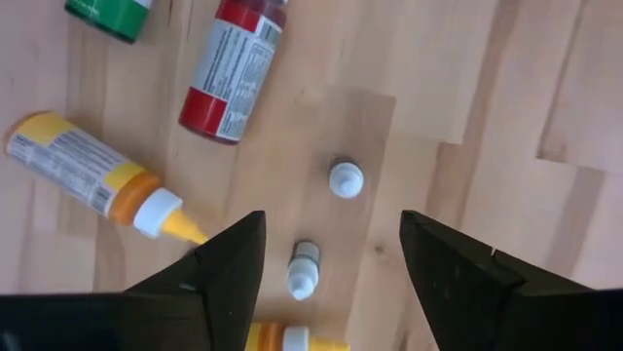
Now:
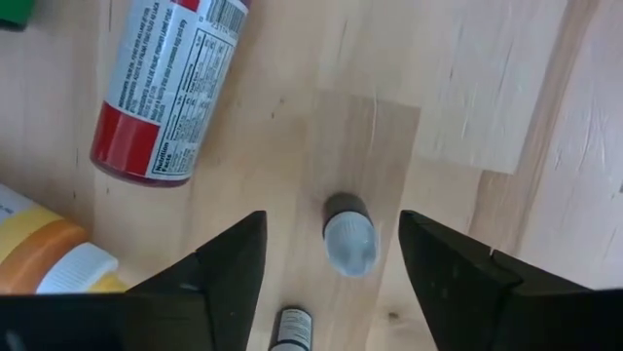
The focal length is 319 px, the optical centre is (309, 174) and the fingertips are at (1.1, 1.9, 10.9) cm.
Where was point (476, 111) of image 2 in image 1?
[434, 100]
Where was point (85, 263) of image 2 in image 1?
[162, 201]
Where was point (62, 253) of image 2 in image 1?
[147, 194]
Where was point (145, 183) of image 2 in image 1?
[214, 140]
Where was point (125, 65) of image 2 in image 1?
[209, 64]
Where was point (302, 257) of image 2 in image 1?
[312, 203]
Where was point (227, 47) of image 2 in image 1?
[269, 54]
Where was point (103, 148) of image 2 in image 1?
[189, 116]
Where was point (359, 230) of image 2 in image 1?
[354, 179]
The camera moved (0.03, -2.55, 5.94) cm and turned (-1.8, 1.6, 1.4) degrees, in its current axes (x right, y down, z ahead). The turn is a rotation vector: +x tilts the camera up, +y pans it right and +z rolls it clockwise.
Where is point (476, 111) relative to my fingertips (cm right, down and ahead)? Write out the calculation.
Same point in image 1: (434, 100)
Lens distortion: small
Corrected for the turn = (434, 100) rotated by (1.8, -1.6, -1.4) degrees = (423, 87)
Parallax in x = 423 - 476 = -53 px
Pixels from centre = 423 - 309 = 114 px
Depth = (focal length * move right - pixels from centre * move ahead) / parallax = (319 * 0.03 - 114 * 5.94) / (-53) = (9.57 - 677.16) / (-53) = -667.59 / (-53) = 12.6 cm
Right of the camera = (x - centre x) * depth / focal length = (476 - 309) * 12.6 / 319 = 6.6 cm
Down from the camera = (y - centre y) * depth / focal length = (111 - 174) * 12.6 / 319 = -2.5 cm
Offset = (right, down, depth) - fingertips = (6.6, -2.5, 12.6) - (1.1, 1.9, 10.9) = (5.5, -4.4, 1.7) cm
Is that point where the fingertips would close? no
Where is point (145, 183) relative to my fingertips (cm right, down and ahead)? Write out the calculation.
Same point in image 1: (214, 140)
Lens distortion: small
Corrected for the turn = (214, 140) rotated by (1.8, -1.6, -1.4) degrees = (203, 132)
Parallax in x = 203 - 145 = 58 px
Pixels from centre = 203 - 309 = -106 px
Depth = (focal length * move right - pixels from centre * move ahead) / parallax = (319 * 0.03 - (-106) * 5.94) / 58 = (9.57 - (-629.64)) / 58 = 639.21 / 58 = 11.0 cm
Right of the camera = (x - centre x) * depth / focal length = (145 - 309) * 11.0 / 319 = -5.7 cm
Down from the camera = (y - centre y) * depth / focal length = (183 - 174) * 11.0 / 319 = 0.3 cm
Offset = (right, down, depth) - fingertips = (-5.7, 0.3, 11.0) - (1.1, 1.9, 10.9) = (-6.8, -1.6, 0.1) cm
Is that point where the fingertips would close? no
